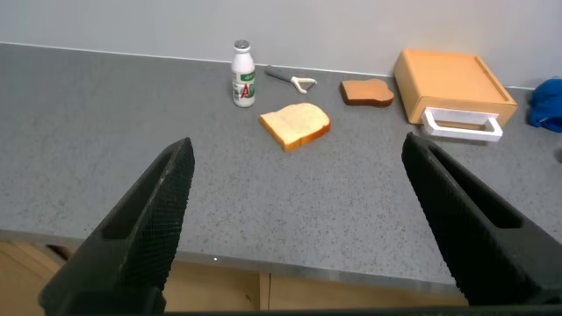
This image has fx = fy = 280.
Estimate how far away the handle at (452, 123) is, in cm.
54.6
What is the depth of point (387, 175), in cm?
53.3
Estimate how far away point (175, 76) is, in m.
0.75
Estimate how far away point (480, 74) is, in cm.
66.2
